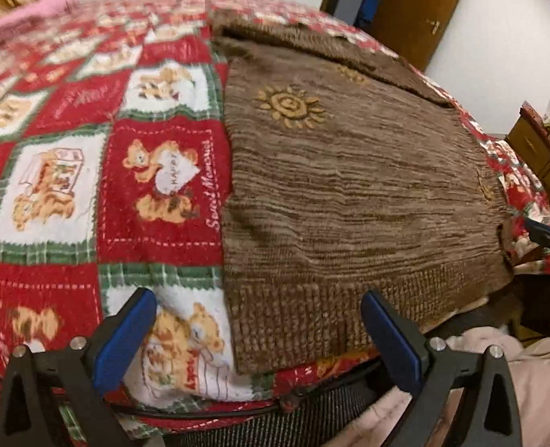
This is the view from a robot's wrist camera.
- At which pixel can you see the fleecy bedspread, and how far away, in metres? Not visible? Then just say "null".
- (62, 188), 0.098 m
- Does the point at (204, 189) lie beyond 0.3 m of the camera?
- no
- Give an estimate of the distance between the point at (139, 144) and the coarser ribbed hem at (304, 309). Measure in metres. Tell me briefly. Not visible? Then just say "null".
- 0.130 m
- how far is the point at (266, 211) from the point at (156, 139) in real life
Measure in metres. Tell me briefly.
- Just about 0.080 m.
